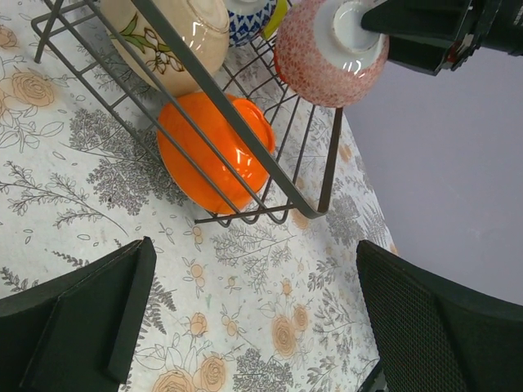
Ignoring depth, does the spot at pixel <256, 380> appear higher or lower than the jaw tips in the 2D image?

lower

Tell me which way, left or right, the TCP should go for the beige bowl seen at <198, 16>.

left

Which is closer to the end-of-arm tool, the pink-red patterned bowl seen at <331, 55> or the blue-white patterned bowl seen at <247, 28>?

the pink-red patterned bowl

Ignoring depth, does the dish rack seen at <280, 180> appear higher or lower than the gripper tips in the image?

higher

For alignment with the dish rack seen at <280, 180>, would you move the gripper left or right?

right

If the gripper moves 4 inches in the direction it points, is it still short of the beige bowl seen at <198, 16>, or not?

yes

